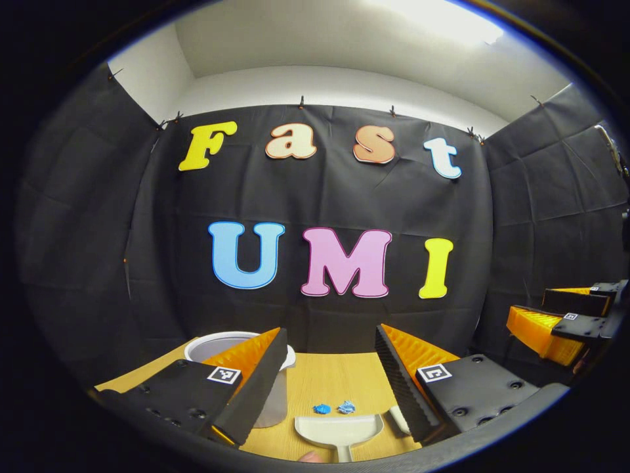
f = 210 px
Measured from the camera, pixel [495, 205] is 664 mm away.
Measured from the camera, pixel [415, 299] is 681 mm away.
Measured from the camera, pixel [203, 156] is 706 mm away.
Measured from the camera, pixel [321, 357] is 647 mm away.
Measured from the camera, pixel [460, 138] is 713 mm away.
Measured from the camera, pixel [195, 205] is 701 mm away.
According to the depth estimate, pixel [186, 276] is 690 mm from the camera.
